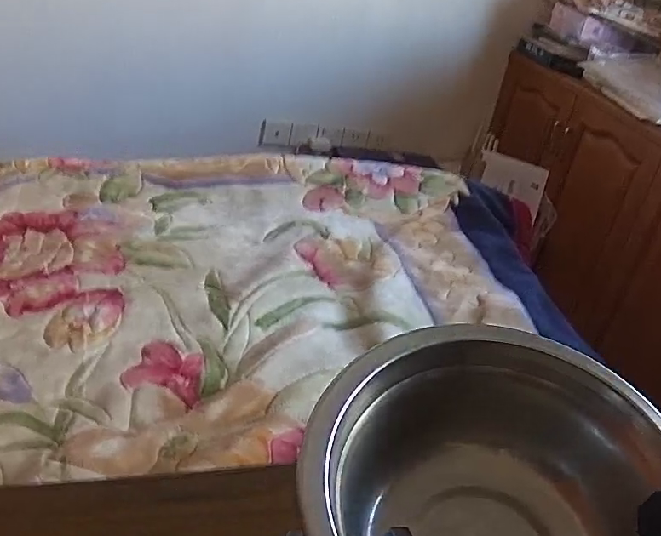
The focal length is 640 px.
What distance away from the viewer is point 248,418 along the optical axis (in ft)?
2.127

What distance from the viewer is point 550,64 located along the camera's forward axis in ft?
5.921

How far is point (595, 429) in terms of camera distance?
8.05 inches

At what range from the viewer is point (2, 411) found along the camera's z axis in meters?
0.586

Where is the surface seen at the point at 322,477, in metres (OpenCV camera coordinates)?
(-0.002, 0.055, 0.161)

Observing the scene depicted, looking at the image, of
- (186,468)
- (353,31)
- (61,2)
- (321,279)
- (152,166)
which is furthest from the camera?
(353,31)

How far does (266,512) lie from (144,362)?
1.654 feet

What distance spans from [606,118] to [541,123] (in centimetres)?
28.7

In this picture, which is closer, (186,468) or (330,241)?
(186,468)

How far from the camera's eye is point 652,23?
165.5cm

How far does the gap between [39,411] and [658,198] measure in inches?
53.85

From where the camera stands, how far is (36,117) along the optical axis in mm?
1678

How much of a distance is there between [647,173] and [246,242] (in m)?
1.014

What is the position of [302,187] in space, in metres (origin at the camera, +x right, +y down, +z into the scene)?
(-0.050, -0.145, 1.136)

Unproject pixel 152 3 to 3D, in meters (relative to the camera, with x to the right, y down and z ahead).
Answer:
(-0.489, -0.757, 1.621)

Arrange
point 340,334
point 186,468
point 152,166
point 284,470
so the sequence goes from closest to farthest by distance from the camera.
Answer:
1. point 284,470
2. point 186,468
3. point 340,334
4. point 152,166

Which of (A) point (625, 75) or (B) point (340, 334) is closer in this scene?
(B) point (340, 334)

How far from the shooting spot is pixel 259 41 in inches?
69.35

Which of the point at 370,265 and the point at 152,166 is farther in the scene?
the point at 152,166

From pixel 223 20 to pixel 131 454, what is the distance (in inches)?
56.84

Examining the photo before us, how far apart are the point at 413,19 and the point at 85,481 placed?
6.091 feet

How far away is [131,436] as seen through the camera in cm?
59.8

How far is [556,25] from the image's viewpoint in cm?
177.4
